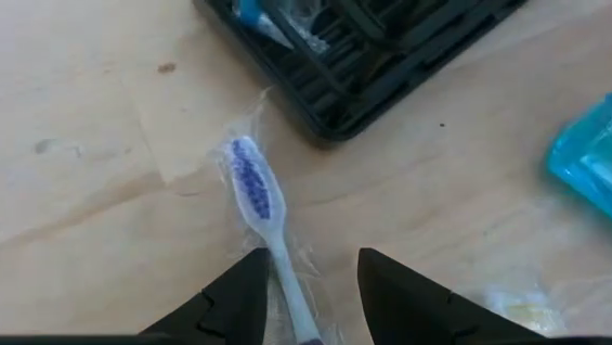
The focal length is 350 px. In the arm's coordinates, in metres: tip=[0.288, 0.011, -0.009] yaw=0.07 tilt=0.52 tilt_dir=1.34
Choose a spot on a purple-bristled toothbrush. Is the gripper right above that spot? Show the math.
Purple-bristled toothbrush: pixel (257, 189)
Where the gripper would land: (308, 259)
Gap right in the picture ≈ -0.017 m
Gap up in the picture ≈ 0.021 m
Picture right, in the arm's axes = (cos(yaw), sin(yaw)) = (cos(0.07), sin(0.07)) = (0.998, 0.070)
Picture up, in the arm's axes = (-sin(yaw), cos(yaw)) = (-0.070, 0.998)
Move = gap right · picture right + gap up · picture up = -0.017 · (0.998, 0.070) + 0.021 · (-0.070, 0.998) = (-0.018, 0.020) m
Goal = tip + move = (0.288, 0.011) + (-0.018, 0.020) = (0.270, 0.031) m
Length of the move = √((-0.018)² + 0.020²) = 0.027 m
Lined up (within 0.02 m)? 0.027 ≥ 0.02, so no
